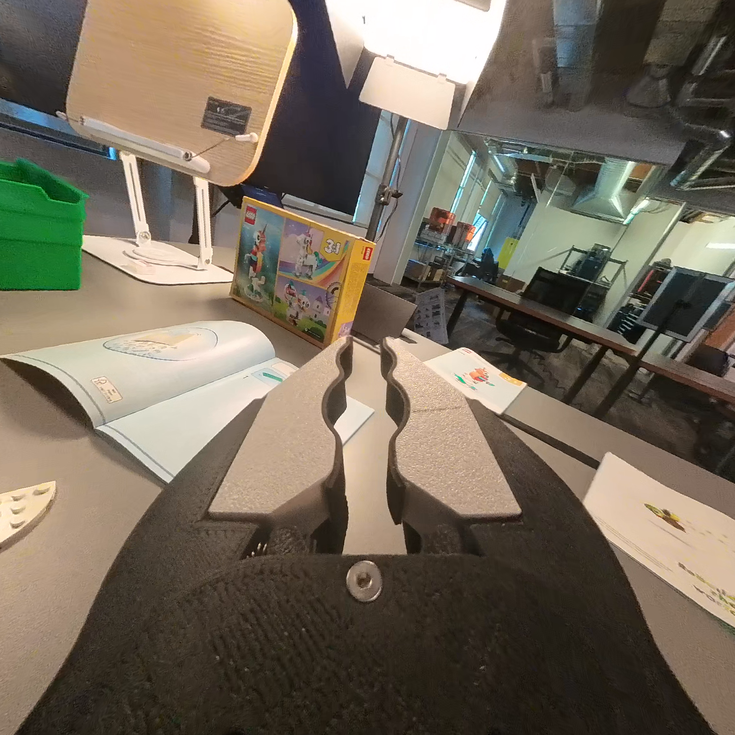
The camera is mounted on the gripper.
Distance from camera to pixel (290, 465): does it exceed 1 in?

yes

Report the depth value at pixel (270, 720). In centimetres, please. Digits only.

3.8

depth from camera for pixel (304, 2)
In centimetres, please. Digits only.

133.9

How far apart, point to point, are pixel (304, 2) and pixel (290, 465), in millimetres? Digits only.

2063

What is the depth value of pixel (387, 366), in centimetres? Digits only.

12.0

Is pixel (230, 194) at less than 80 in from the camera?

yes

